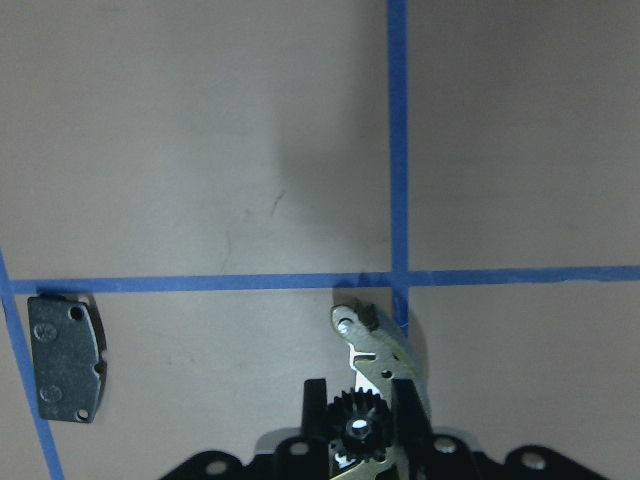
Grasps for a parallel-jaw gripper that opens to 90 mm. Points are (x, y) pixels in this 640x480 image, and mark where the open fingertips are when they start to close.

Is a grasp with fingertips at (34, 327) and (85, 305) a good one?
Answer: No

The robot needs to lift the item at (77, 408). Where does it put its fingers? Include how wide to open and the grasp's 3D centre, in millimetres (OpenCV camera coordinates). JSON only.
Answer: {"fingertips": [[22, 353], [121, 362]], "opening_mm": 63, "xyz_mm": [-160, 74, 296]}

